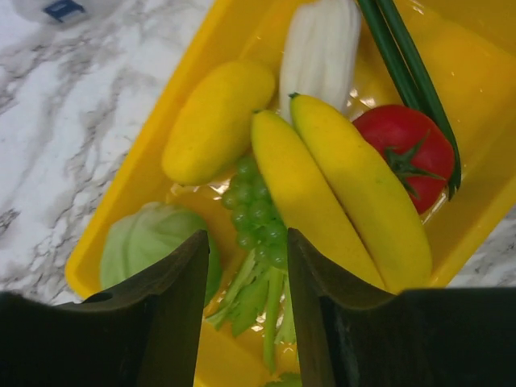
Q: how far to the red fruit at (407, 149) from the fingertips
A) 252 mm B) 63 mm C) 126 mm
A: C) 126 mm
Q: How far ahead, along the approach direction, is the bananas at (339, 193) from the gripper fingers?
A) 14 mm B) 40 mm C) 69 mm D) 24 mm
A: B) 40 mm
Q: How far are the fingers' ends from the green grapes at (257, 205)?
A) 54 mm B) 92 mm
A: B) 92 mm
